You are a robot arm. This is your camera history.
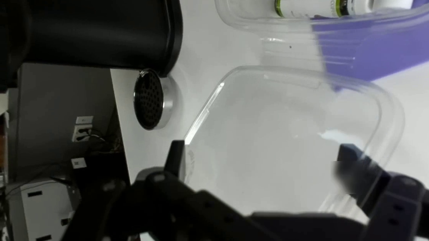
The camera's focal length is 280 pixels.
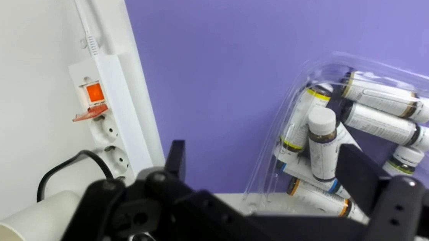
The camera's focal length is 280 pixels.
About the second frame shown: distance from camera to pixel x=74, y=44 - 37.0 cm
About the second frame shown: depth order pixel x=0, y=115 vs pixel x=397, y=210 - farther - Pixel x=0, y=115
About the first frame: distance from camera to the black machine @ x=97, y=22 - 34.2 cm
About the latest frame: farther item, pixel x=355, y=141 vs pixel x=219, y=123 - Pixel x=219, y=123
